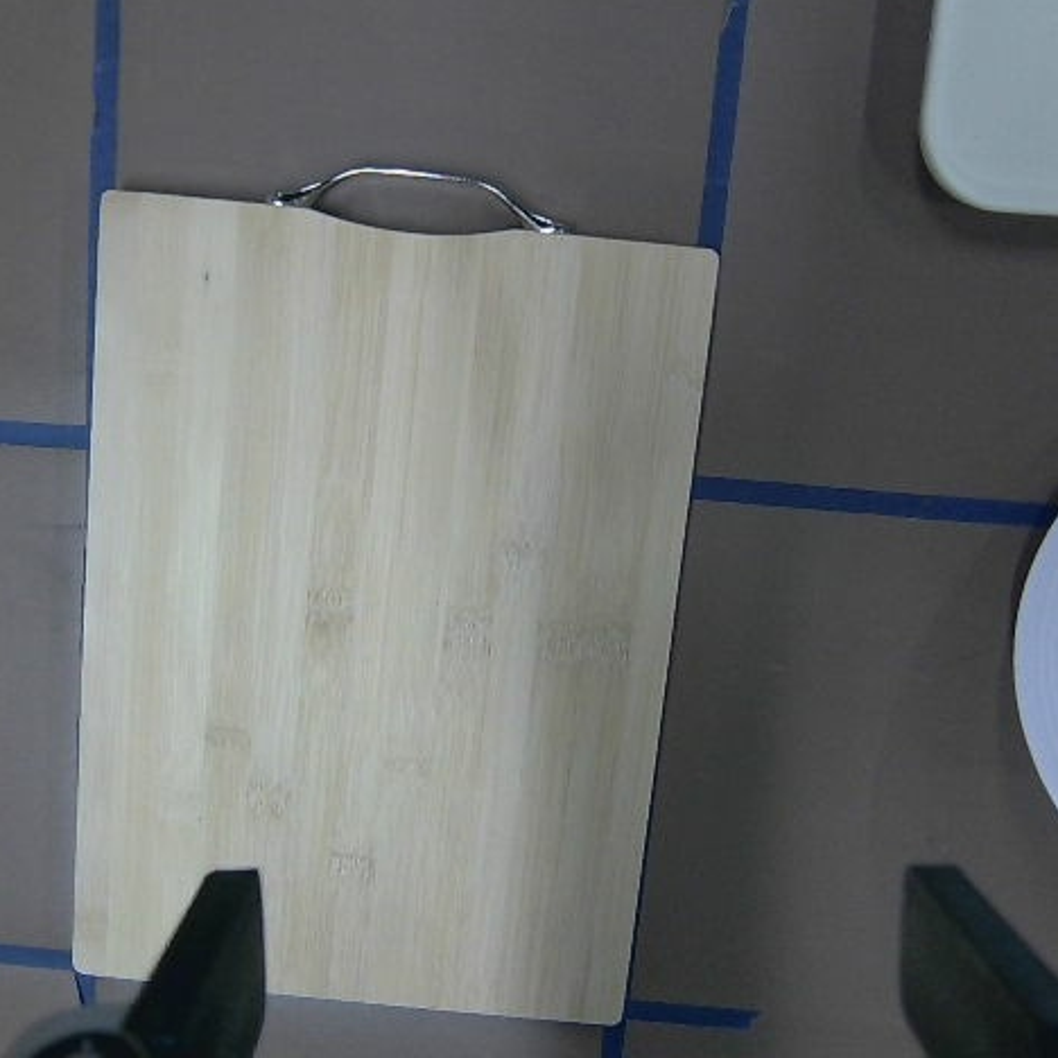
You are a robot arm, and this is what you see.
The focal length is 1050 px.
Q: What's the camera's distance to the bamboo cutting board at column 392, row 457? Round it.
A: 43 centimetres.
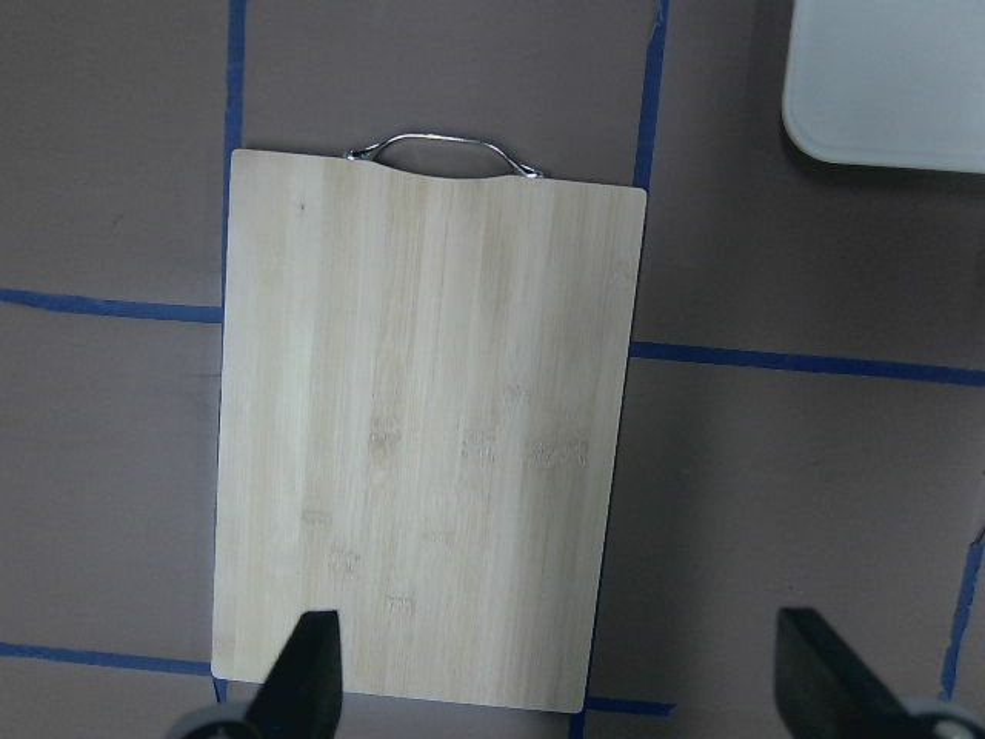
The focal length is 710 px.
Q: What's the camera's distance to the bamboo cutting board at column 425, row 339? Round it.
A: 43 centimetres.
